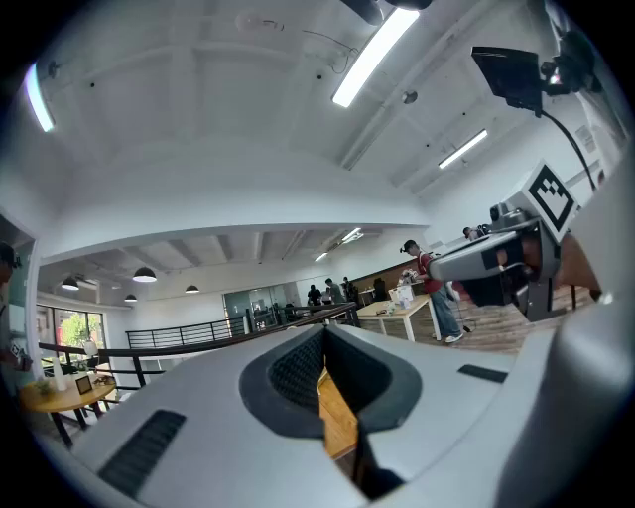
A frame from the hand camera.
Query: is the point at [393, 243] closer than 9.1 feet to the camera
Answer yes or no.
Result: no
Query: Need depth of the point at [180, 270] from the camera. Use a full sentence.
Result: Seen from the camera, the point at [180, 270] lies at a depth of 14.5 feet.
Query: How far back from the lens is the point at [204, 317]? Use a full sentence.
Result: The point at [204, 317] is at a depth of 15.2 feet.
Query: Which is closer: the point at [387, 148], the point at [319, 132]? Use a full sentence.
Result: Comparing the point at [387, 148] with the point at [319, 132], the nearer to the camera is the point at [319, 132].
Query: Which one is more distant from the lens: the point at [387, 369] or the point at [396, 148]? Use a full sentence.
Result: Between the point at [396, 148] and the point at [387, 369], the one that lies farther from the camera is the point at [396, 148].
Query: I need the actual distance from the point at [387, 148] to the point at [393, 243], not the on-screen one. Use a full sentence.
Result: In the real scene, the point at [387, 148] and the point at [393, 243] are separated by 10.6 feet, point to point.
